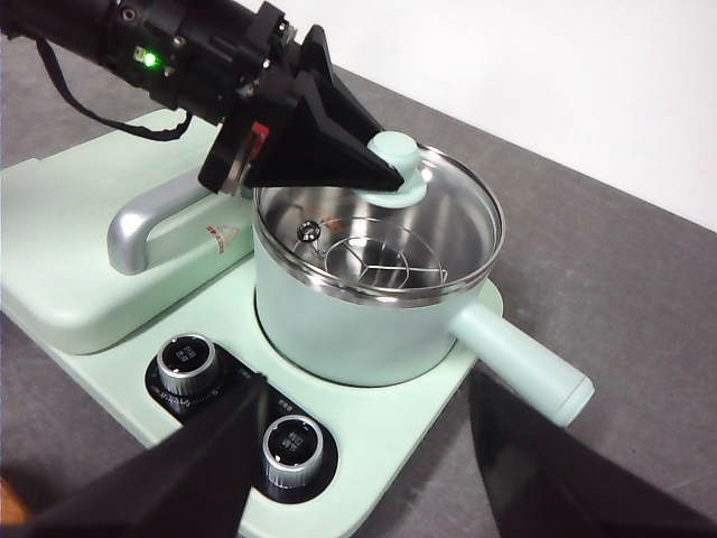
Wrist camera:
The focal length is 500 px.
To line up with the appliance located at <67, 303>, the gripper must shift left.
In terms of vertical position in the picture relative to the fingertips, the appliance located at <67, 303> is further up.
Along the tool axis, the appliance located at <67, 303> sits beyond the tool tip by 0.17m.
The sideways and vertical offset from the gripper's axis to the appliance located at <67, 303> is 0.18m left and 0.06m down.
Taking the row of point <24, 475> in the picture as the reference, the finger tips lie above it.
